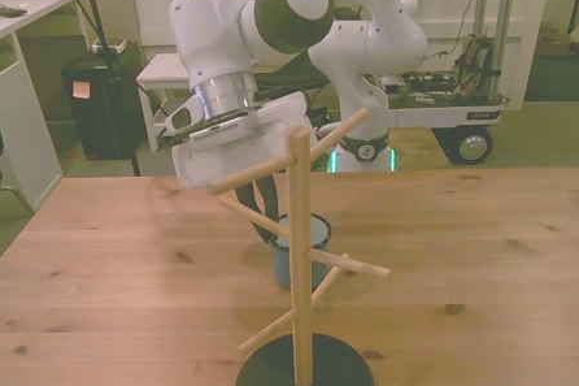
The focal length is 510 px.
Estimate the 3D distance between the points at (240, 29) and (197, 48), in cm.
7.2
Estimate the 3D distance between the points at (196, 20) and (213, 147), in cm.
16.2
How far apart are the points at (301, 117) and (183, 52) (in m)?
0.17
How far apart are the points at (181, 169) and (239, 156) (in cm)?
8.9
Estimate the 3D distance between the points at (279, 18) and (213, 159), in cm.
20.2
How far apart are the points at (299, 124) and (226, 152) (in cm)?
10.8
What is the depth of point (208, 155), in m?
0.69
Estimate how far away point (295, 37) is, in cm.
61.6
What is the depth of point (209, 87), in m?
0.65
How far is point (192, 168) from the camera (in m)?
0.70
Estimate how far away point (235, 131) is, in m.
0.68
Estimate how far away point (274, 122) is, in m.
0.66
